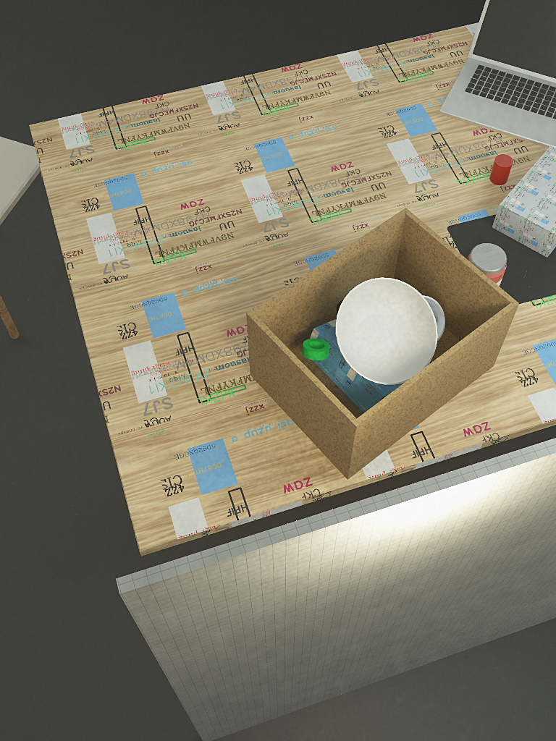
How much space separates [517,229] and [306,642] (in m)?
0.997

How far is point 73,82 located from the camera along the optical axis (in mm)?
3424

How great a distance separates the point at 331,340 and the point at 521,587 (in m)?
0.677

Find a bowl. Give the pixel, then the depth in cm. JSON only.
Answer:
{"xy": [386, 331], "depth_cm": 159.5}

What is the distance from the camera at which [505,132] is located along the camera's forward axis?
6.801 ft

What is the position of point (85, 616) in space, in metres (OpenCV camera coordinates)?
(-0.525, 0.673, 2.311)

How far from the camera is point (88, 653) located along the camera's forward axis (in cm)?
226.1

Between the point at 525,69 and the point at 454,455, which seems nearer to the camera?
the point at 454,455

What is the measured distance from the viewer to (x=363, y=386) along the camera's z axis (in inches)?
64.11

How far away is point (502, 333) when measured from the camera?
1614 millimetres

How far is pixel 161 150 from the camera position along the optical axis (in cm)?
205.9

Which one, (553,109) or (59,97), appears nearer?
(553,109)

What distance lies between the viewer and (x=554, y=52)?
213.4 cm

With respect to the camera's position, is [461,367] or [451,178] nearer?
[461,367]

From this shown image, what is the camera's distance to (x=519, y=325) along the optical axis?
1790mm

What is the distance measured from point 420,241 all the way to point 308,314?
0.865ft

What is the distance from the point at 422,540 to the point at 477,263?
682mm

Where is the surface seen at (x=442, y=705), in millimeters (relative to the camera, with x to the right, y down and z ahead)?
(426, 866, 2189)
